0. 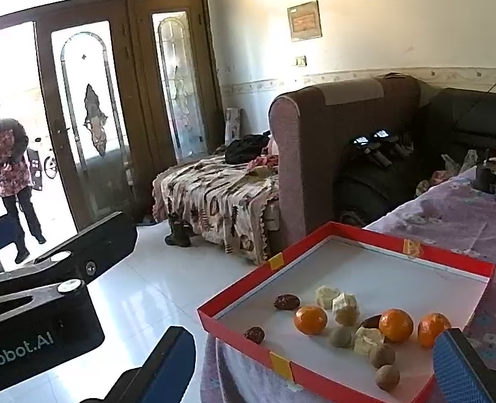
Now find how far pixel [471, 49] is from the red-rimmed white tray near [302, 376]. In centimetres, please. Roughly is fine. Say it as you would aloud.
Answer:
Two hundred nine centimetres.
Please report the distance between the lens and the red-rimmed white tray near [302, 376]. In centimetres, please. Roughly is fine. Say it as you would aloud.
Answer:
Thirty centimetres.
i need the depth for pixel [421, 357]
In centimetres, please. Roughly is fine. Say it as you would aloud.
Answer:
Thirty-one centimetres.
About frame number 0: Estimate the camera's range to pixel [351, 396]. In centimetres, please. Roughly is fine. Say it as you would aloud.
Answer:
Twenty-seven centimetres.
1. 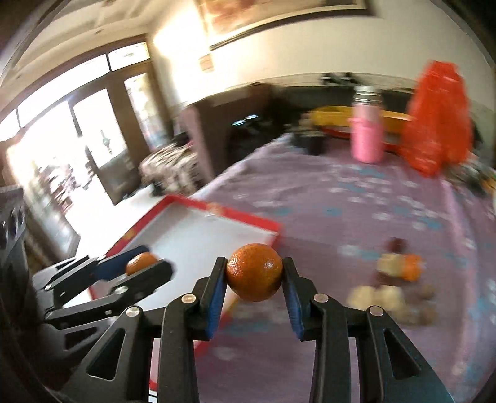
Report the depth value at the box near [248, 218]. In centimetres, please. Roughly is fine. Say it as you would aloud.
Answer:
Twenty-nine centimetres.
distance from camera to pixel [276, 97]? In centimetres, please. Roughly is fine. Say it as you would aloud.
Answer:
One hundred sixty-one centimetres.
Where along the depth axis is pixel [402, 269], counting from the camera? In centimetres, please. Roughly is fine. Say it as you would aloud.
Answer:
Seventeen centimetres.
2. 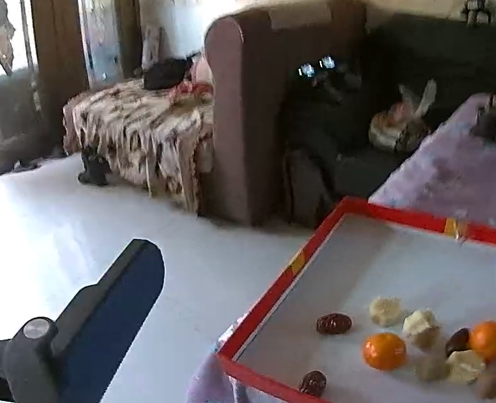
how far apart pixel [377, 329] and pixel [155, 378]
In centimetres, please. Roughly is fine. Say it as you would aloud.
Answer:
One hundred three centimetres.
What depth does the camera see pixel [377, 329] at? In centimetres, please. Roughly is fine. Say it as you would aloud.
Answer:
Thirty-three centimetres.
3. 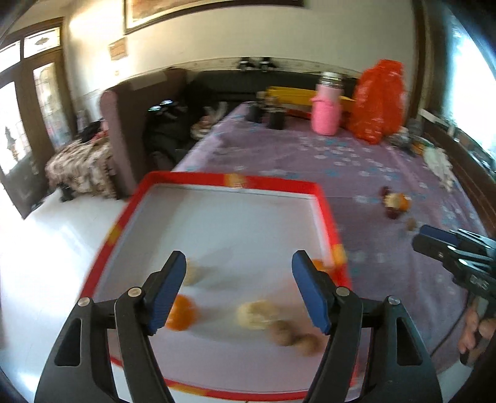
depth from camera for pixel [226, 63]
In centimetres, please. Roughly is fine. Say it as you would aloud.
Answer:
One hundred forty-seven centimetres.
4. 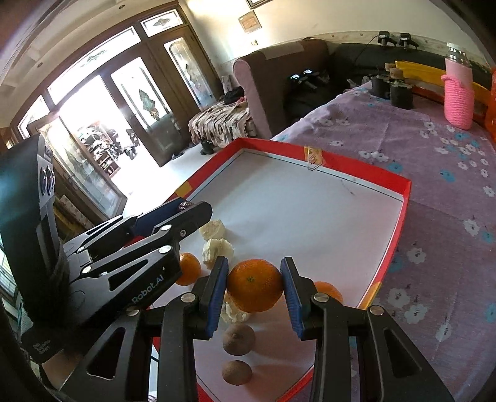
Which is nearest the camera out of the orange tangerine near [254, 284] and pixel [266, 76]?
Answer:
The orange tangerine near [254, 284].
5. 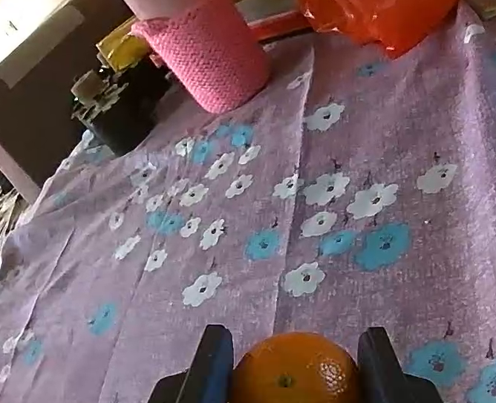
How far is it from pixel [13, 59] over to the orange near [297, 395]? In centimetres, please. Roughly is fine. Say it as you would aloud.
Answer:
One hundred fifty-eight centimetres.
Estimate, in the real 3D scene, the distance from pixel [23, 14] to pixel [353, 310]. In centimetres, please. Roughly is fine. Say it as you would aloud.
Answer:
Two hundred sixty-six centimetres.
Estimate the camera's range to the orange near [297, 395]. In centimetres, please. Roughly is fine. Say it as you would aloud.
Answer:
Ten centimetres.
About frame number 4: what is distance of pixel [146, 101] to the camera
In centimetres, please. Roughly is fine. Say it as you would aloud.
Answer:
Two hundred nineteen centimetres.
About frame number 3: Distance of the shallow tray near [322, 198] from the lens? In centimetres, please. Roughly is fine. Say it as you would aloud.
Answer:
Twenty-four centimetres.
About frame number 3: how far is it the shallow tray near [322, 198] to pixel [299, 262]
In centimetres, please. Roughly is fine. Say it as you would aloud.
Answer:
Seventeen centimetres.
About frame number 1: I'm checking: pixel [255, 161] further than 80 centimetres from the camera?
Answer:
No.
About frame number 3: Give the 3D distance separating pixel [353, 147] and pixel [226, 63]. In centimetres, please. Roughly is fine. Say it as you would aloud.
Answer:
One hundred sixty-three centimetres.
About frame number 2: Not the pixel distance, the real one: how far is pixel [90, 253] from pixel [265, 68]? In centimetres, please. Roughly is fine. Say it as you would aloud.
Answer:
One hundred fourteen centimetres.
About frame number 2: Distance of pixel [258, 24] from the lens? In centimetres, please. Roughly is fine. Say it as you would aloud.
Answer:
One hundred thirty-seven centimetres.
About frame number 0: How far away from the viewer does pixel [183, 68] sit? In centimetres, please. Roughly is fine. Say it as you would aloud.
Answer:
Three hundred forty-one centimetres.
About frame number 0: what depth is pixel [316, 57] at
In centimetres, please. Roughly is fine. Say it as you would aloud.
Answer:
Two hundred sixty-five centimetres.
